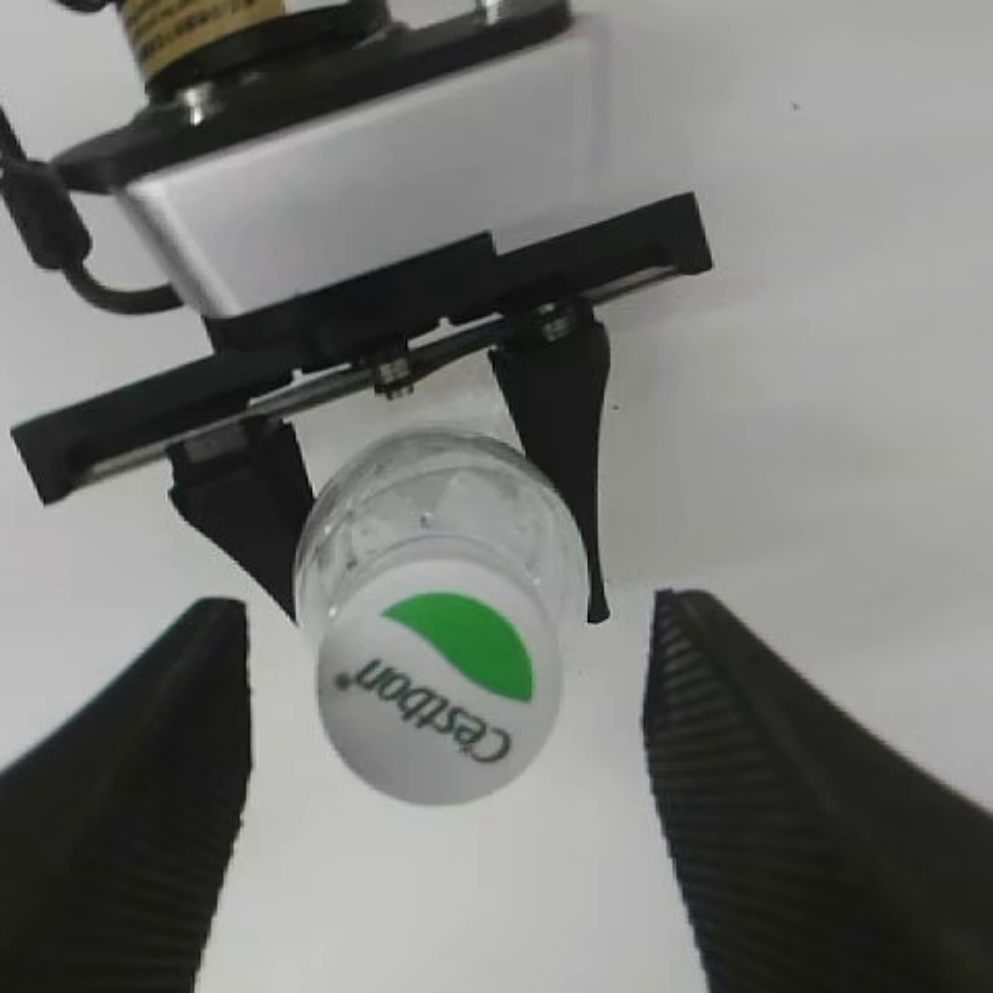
Query: Report the distance the cap at (439, 694) lies ahead of the fingertips along the gripper's heading. (in inches)
Result: 0.3 in.
Query: To line the hand up with the cap at (439, 694), how far left or right, and how far up or down? (in inches)
Result: Left: 0.1 in, down: 0.3 in.
